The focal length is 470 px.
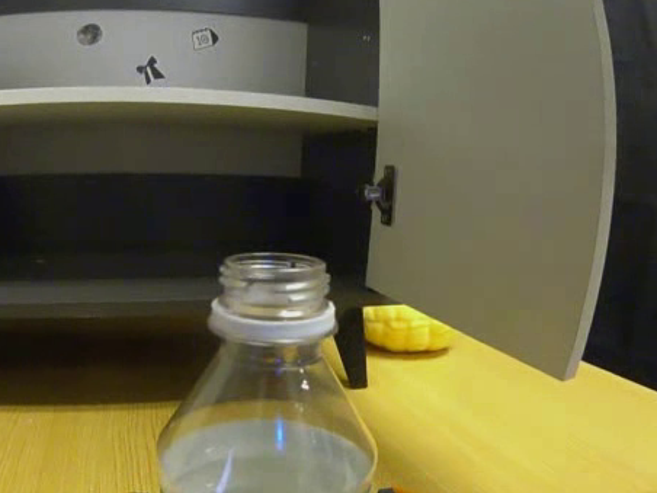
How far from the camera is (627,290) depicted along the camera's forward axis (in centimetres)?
110.5

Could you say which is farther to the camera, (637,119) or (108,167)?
(637,119)

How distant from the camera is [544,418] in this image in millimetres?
446

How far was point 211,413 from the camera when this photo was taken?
11.5 cm

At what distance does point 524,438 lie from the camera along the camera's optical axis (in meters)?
0.404

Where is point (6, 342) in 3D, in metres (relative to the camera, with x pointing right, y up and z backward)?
(-0.416, -0.137, -0.487)

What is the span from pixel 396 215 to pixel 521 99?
176mm

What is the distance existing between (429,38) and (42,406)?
541 millimetres

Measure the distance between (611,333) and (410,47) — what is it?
1.126 metres

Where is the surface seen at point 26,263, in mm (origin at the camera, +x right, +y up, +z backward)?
(-352, -17, -464)

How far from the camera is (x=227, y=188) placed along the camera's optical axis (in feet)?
2.116

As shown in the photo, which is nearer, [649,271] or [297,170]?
[297,170]

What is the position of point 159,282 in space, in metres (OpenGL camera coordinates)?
(-0.170, -0.040, -0.444)

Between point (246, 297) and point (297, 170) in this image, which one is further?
point (297, 170)

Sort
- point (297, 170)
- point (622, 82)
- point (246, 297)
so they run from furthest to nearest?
point (622, 82) → point (297, 170) → point (246, 297)

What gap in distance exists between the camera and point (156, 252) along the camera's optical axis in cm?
58.2

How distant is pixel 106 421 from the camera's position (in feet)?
1.209

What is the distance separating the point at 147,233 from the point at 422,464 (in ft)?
1.576

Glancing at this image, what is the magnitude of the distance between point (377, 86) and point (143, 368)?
456 millimetres

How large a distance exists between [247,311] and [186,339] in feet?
1.708

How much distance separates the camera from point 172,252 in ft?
1.935

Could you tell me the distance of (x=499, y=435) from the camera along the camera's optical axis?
409 mm

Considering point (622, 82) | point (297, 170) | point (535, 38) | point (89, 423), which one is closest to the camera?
point (535, 38)
